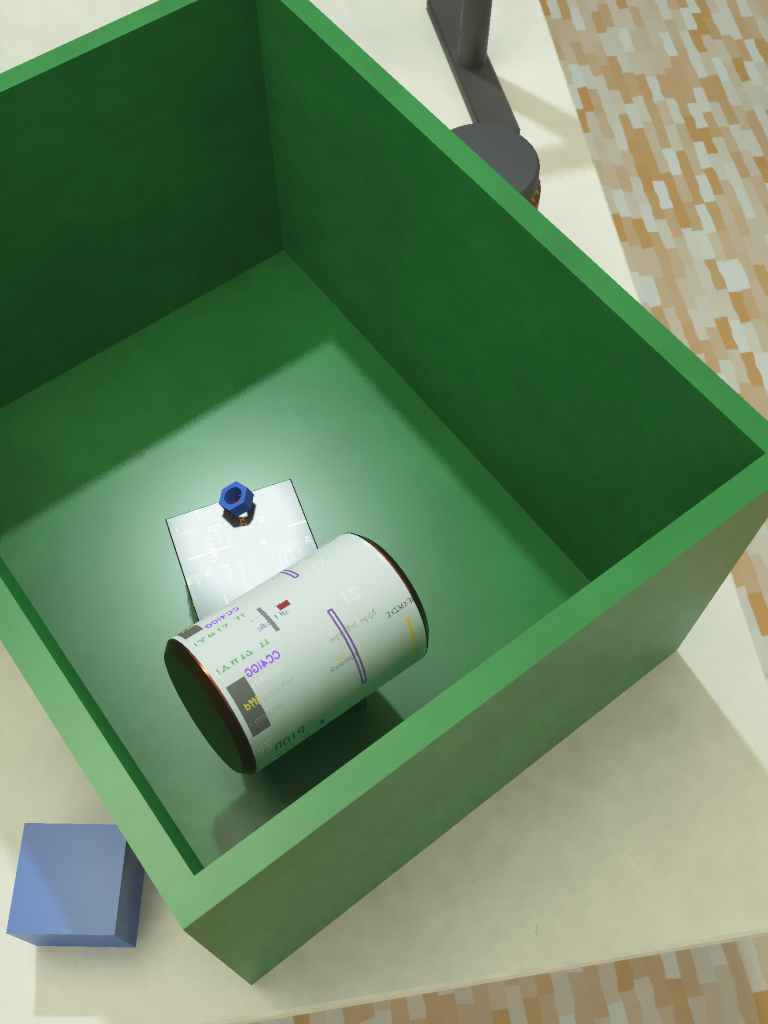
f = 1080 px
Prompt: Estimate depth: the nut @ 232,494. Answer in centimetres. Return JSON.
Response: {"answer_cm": 60.2}

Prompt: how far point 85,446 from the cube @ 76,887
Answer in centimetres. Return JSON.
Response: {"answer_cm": 28.6}

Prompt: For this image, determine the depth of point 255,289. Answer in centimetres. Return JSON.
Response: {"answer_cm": 75.7}

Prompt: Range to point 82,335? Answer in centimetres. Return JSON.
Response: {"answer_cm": 70.7}

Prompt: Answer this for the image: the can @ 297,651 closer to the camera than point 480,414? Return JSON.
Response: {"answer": true}

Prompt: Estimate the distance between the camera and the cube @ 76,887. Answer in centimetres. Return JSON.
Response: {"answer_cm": 52.2}

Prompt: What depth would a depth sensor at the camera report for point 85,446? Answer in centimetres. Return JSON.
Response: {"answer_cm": 69.6}

